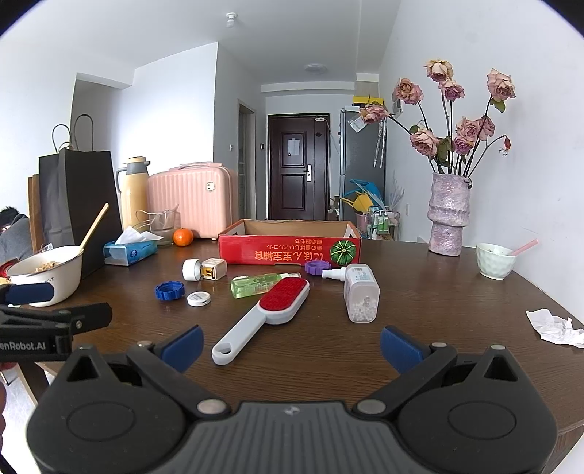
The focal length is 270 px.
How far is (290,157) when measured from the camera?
4808mm

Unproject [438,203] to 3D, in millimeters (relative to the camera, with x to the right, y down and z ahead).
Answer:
(419, -173, 693)

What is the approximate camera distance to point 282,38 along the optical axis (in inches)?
95.25

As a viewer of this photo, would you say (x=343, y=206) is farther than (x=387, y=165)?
Yes

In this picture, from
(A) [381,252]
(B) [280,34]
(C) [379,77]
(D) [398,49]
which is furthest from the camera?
(C) [379,77]

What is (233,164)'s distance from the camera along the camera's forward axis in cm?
352.5

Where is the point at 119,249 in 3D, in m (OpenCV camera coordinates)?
(-0.448, -0.035, 0.599)

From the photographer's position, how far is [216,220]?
826 millimetres

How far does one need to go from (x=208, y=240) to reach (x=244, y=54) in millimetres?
3410

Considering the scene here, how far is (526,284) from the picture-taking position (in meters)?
0.491

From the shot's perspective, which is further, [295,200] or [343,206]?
[295,200]

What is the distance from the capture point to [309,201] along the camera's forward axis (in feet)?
16.494

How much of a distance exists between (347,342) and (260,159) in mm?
4666

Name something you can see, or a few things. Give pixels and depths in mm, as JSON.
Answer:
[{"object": "white cap", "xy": [191, 270], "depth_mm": 507}, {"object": "blue cap", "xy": [169, 291], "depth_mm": 459}, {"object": "small cup", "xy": [495, 261], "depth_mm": 508}, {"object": "green bottle", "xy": [256, 285], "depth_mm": 467}, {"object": "yellow-white charger cube", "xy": [214, 269], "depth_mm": 528}, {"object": "purple cap", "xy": [317, 267], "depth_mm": 553}]

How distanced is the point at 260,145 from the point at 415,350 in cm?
491.7

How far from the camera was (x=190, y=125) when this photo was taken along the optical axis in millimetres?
2765

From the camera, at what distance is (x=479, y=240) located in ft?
2.680

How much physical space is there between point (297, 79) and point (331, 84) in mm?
597
